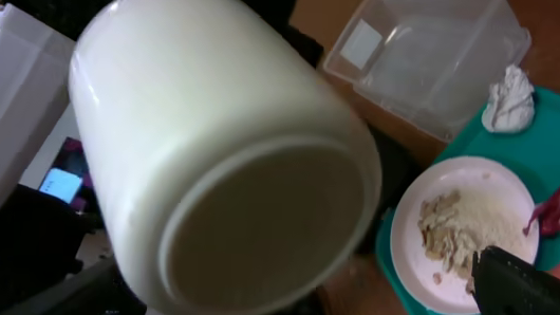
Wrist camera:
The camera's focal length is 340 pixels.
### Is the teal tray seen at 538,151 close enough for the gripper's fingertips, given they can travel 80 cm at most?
Yes.

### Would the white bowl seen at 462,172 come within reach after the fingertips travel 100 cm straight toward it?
Yes.

